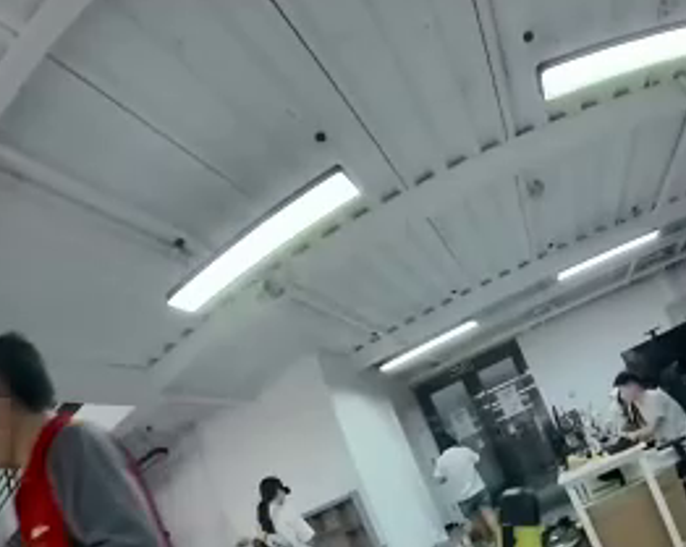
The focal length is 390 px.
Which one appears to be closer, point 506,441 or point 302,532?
point 302,532

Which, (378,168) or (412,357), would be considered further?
(412,357)

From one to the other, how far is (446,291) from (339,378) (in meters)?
1.500

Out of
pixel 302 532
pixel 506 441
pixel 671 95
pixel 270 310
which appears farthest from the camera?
pixel 506 441

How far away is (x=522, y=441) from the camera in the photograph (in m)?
3.850

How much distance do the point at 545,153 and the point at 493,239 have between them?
125.8 centimetres

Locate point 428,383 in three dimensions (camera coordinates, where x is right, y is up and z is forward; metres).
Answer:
(1.006, -1.336, 4.744)

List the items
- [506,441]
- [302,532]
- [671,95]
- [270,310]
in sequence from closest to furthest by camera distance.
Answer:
[671,95] < [302,532] < [270,310] < [506,441]

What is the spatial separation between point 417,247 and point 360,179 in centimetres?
103.0

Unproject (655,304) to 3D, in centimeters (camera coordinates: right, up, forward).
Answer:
(364.0, -13.1, 375.1)

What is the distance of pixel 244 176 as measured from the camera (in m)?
2.354

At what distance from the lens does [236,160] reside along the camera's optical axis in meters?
2.255

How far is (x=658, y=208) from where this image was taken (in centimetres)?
344.9

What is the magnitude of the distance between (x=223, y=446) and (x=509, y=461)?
10.980ft

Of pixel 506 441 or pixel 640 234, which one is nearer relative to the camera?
pixel 640 234

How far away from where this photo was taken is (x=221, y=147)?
2164mm

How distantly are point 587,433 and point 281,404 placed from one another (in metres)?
3.165

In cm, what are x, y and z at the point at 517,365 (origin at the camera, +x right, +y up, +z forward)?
(201.4, -102.0, 427.7)

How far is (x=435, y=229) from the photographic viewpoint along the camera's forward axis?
10.661 feet

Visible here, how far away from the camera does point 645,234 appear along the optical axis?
11.126 ft

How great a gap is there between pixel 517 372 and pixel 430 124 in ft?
10.305

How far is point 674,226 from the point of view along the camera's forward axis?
142.92 inches

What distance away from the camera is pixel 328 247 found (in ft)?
9.822
